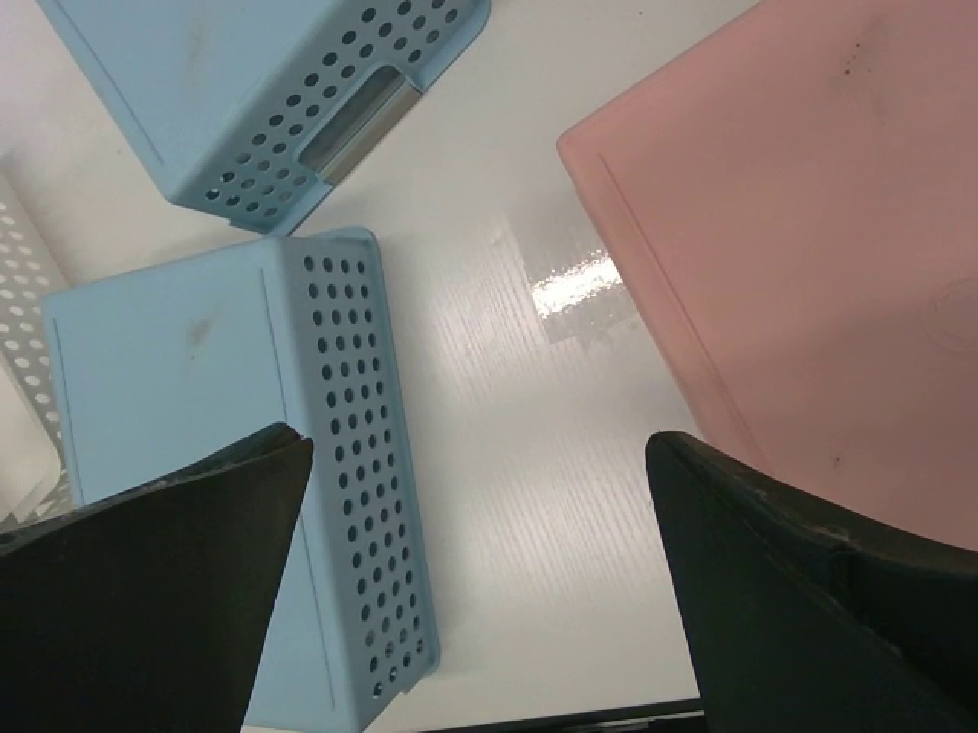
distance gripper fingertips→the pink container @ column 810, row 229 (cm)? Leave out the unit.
15.7

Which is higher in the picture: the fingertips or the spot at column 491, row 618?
the fingertips

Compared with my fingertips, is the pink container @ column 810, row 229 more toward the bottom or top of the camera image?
top

